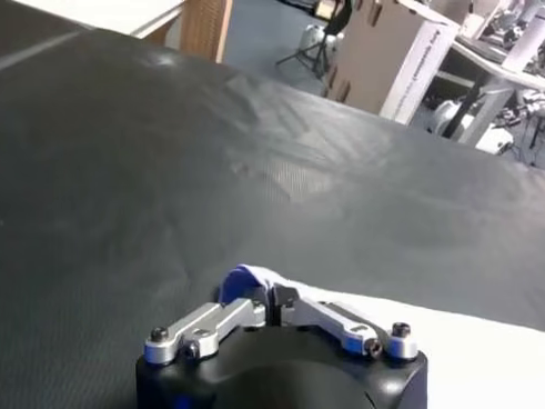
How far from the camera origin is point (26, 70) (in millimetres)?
368

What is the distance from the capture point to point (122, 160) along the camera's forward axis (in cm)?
30.5

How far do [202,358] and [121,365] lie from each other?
0.058 m

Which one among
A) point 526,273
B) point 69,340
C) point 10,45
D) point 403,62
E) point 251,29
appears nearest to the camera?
point 69,340

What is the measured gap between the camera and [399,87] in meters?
1.144

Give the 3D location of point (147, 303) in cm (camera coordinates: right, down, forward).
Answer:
(-7.4, 5.9, 21.1)

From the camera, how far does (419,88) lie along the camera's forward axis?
3.776 ft

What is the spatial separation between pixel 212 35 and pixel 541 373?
989 millimetres

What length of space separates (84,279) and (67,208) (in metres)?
0.064

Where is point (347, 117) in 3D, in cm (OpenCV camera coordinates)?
(10.7, -12.3, 52.3)

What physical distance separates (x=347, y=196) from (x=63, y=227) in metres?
0.253

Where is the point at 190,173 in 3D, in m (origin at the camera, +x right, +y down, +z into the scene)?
(-0.073, -0.027, 0.318)

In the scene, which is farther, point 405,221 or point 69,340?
point 405,221

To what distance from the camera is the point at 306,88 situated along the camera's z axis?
2998mm

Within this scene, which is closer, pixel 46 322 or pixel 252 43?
pixel 46 322

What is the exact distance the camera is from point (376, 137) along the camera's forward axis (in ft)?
1.645

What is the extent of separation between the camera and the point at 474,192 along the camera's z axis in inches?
18.06

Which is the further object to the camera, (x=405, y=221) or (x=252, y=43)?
(x=252, y=43)

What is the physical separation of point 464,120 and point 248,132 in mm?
2742

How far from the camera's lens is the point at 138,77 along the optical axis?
432mm

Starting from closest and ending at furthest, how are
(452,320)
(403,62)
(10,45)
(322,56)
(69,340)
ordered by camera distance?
(69,340) → (452,320) → (10,45) → (403,62) → (322,56)

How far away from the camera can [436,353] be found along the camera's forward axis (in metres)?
0.240

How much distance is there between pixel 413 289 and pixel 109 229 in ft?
0.764
